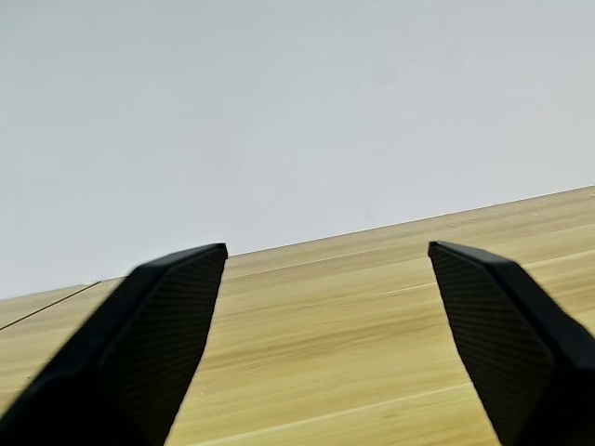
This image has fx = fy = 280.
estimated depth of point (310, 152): 26.0 inches
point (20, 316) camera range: 22.6 inches
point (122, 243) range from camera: 26.5 inches
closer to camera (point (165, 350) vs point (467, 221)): point (165, 350)
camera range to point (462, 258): 3.0 inches
